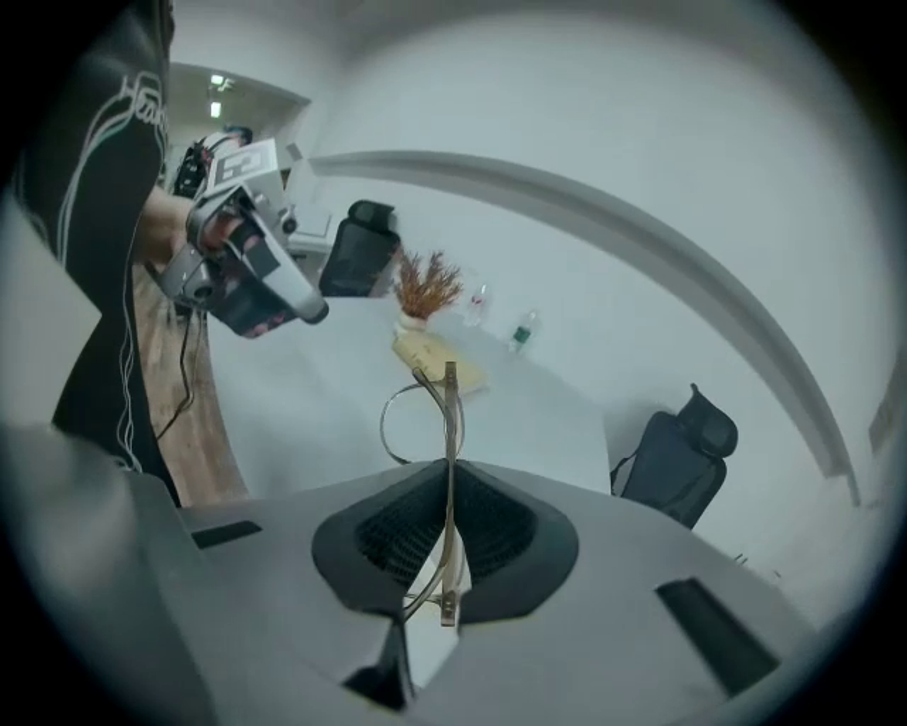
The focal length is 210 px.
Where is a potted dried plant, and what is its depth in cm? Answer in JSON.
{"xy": [423, 294], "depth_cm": 54.8}
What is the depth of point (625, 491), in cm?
49.5
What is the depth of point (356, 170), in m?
1.313
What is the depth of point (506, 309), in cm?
98.8
